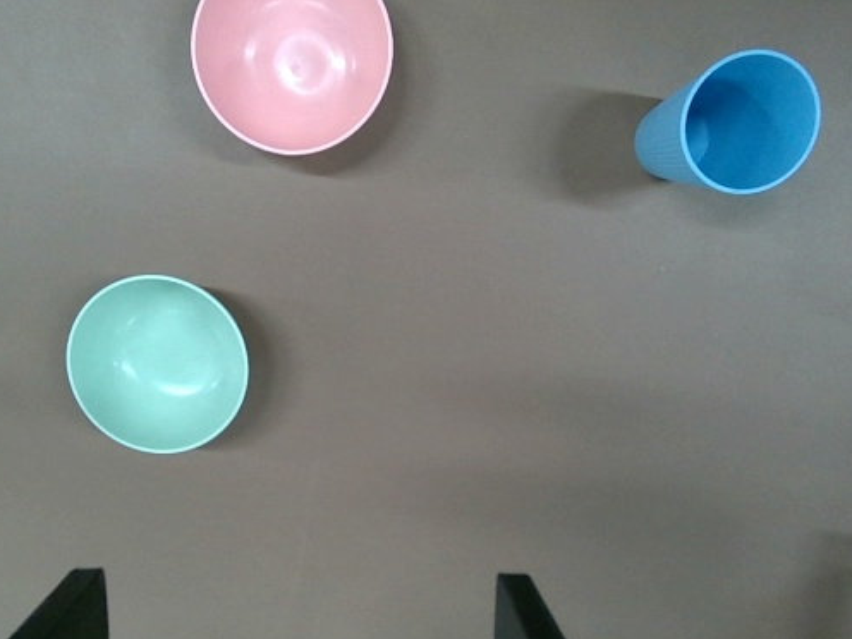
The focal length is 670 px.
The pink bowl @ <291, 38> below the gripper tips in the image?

No

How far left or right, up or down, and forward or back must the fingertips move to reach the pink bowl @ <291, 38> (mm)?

29mm to the left, 243mm up, 343mm forward

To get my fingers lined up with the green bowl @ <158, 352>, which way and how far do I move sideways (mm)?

140mm to the left

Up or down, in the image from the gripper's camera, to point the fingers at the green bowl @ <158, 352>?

Up

